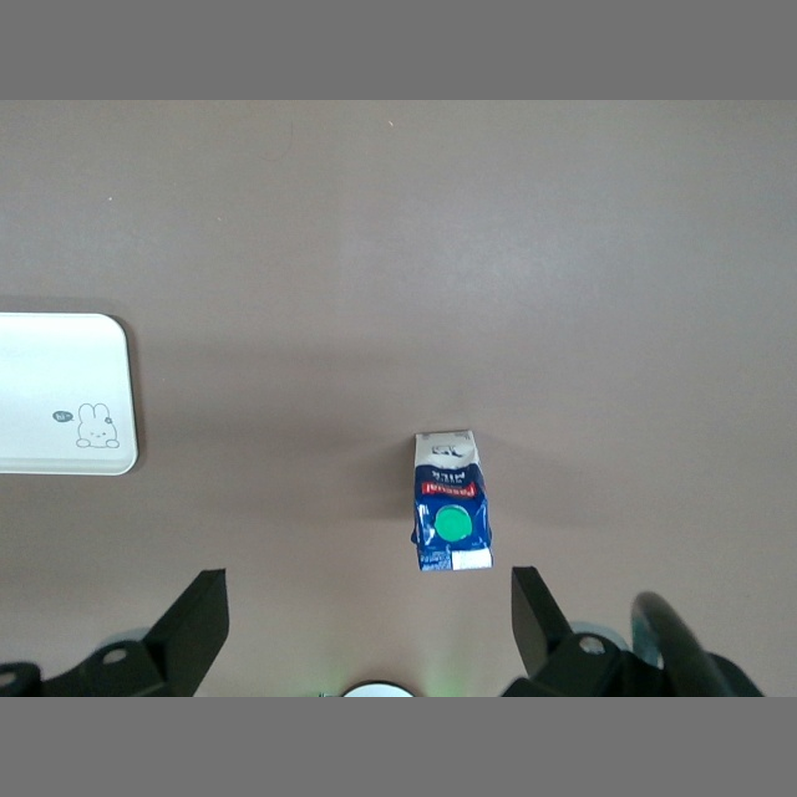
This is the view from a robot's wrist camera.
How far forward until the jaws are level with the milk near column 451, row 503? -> Still 29.1 cm.
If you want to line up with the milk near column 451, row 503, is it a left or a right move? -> Right!
